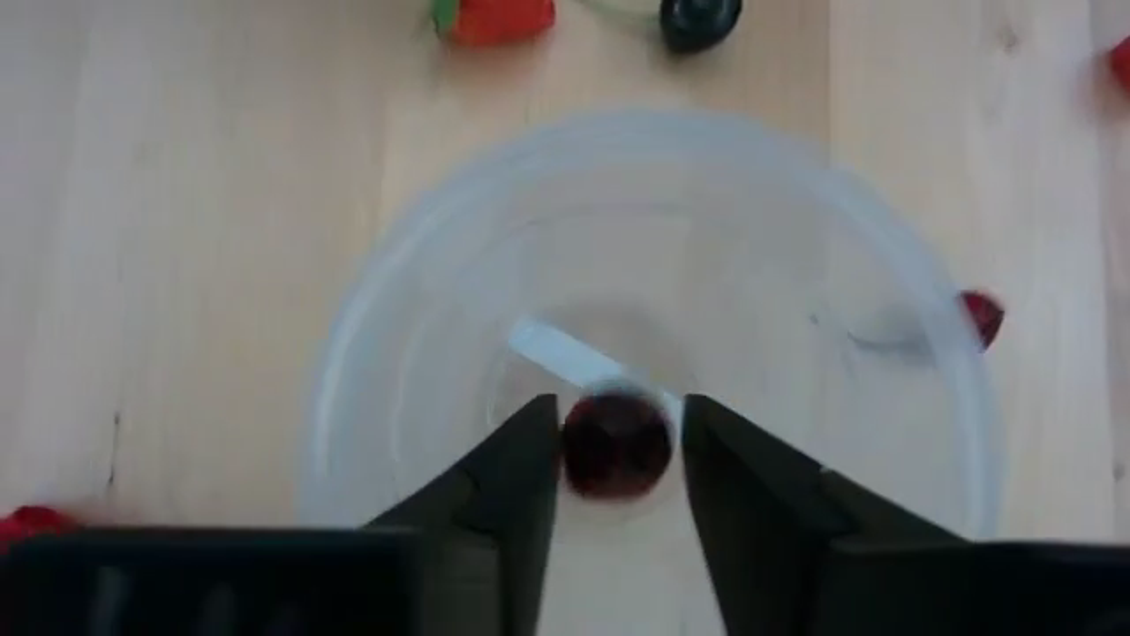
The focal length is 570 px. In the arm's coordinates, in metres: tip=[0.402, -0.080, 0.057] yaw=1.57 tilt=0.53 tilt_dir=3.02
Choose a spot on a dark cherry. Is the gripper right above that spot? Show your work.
Dark cherry: at (618, 426)
Spot straight below the gripper: (623, 424)
Offset right in the image ≈ -0.003 m
Offset up in the image ≈ -0.001 m
Image right, in the arm's axes = (cos(yaw), sin(yaw)) = (cos(1.57), sin(1.57)) = (0.001, 1.000)
Image up, in the arm's axes = (-sin(yaw), cos(yaw)) = (-1.000, 0.001)
Move = offset right * image right + offset up * image up = -0.003 * (0.001, 1.000) + (-0.001) * (-1.000, 0.001) = (0.001, -0.003) m
Target = tip + move = (0.402, -0.080) + (0.001, -0.003) = (0.403, -0.083) m
Distance to move = sqrt(0.001^2 + (-0.003)^2) = 0.003 m
Lined up (within 0.02 m)? 0.003 < 0.02, so yes
